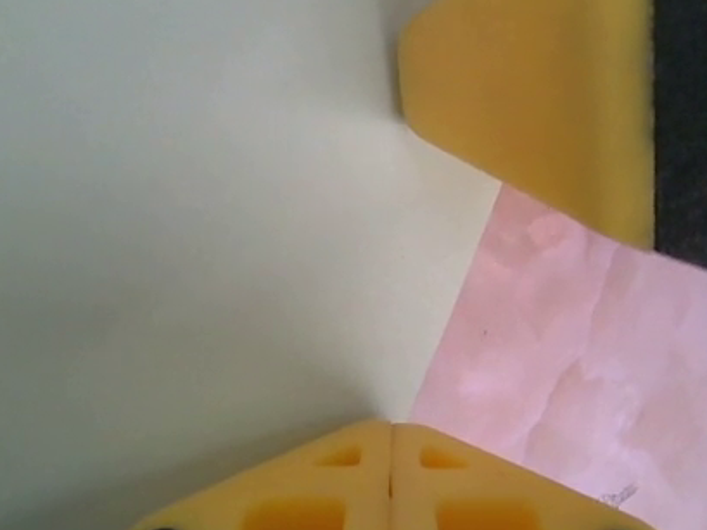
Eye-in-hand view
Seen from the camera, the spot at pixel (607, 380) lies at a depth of 0.122 m.
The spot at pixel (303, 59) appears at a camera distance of 0.083 m.
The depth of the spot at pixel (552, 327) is 0.113 m.
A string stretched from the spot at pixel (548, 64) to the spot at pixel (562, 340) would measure 0.065 m.
